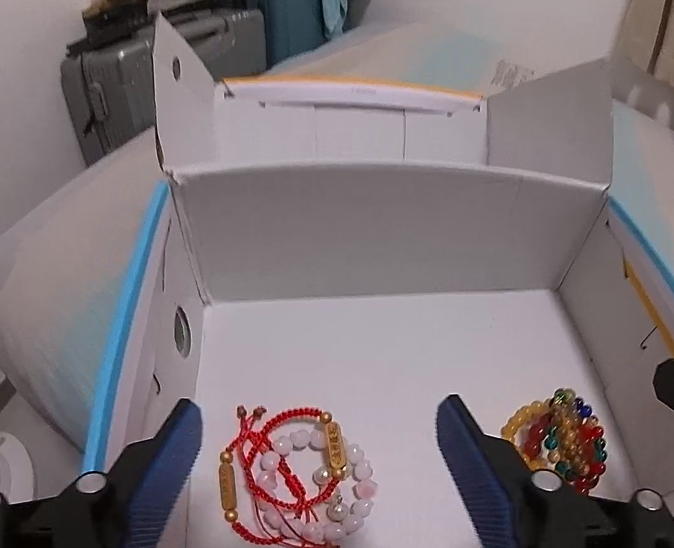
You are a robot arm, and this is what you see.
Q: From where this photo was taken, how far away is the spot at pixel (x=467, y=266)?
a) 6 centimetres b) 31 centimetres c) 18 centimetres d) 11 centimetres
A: b)
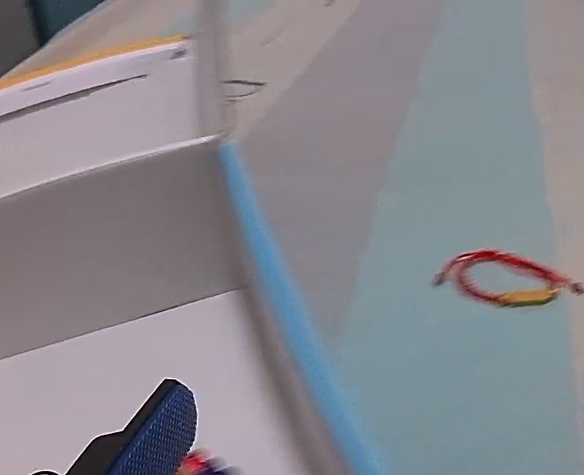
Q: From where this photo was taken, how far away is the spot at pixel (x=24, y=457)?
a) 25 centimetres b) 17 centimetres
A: a)
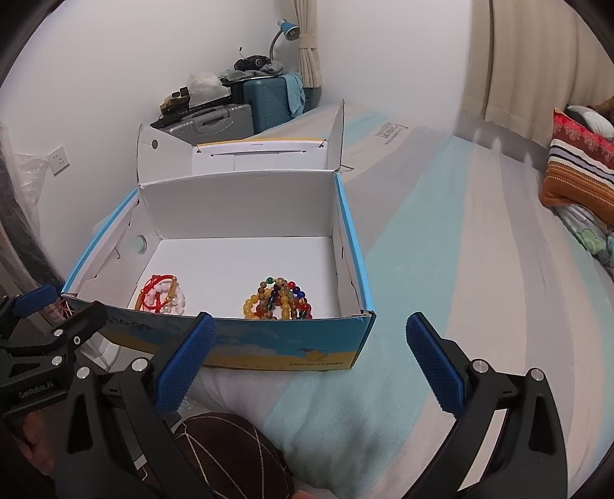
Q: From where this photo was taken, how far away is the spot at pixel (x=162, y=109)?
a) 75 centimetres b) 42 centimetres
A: a)
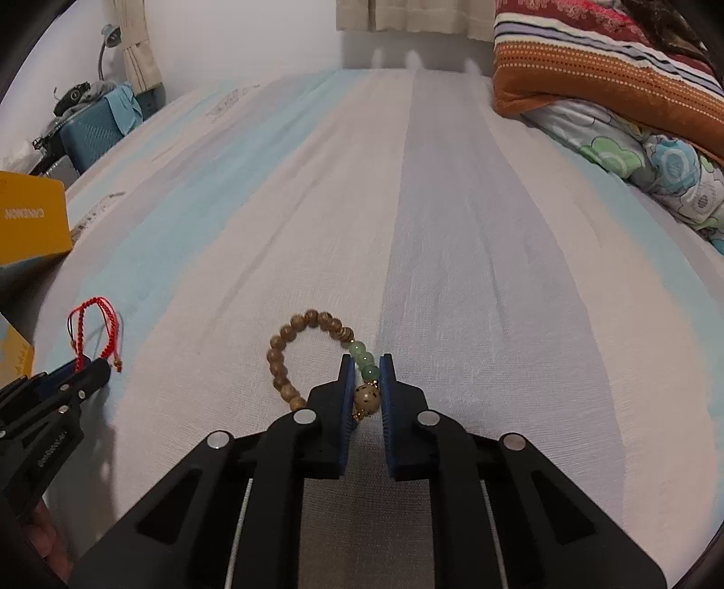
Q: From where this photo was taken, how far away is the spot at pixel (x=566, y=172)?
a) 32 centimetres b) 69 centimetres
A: a)
